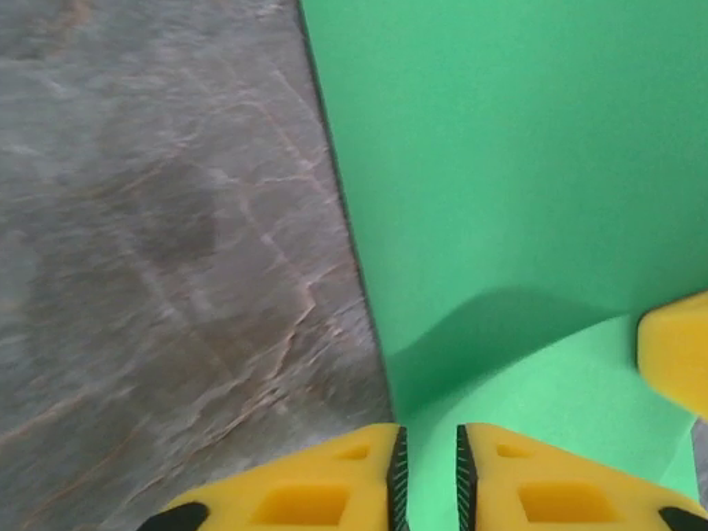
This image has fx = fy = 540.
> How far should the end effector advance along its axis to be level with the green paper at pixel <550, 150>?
0.059 m.
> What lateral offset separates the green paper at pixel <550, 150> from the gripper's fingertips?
Right: 0.028 m.
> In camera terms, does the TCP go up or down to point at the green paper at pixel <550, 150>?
Up.
